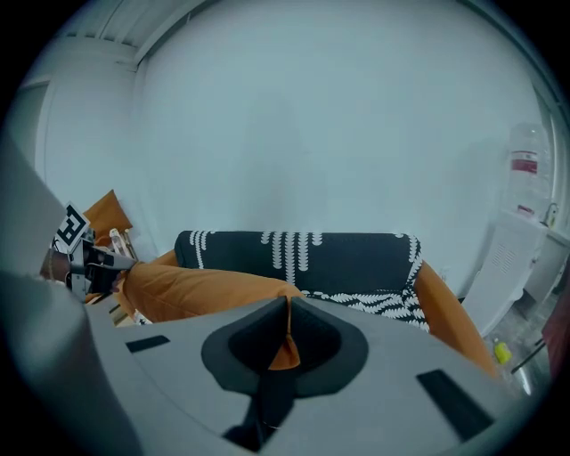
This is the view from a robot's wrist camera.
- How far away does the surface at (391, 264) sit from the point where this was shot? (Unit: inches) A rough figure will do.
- The depth is 21 inches.
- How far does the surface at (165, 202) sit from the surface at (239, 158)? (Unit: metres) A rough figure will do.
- Approximately 0.86 metres.
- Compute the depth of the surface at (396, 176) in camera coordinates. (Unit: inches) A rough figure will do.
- It's about 19 inches away.
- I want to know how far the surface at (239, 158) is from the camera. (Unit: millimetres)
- Depth: 628 millimetres.
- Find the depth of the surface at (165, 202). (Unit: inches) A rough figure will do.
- It's roughly 36 inches from the lens.
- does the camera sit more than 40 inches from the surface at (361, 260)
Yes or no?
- no
